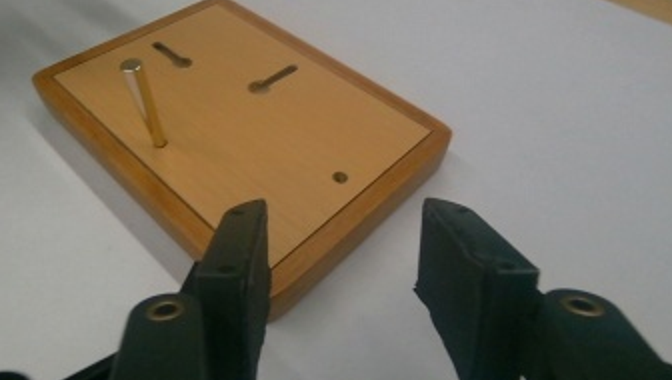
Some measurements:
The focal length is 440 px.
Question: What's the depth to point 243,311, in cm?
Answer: 7 cm.

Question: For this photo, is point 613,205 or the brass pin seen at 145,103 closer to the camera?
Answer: The brass pin seen at 145,103.

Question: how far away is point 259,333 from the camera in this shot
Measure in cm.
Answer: 8 cm.

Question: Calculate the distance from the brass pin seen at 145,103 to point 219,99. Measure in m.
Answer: 0.04 m.

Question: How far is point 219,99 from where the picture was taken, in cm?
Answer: 21 cm.

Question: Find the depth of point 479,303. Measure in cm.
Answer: 8 cm.

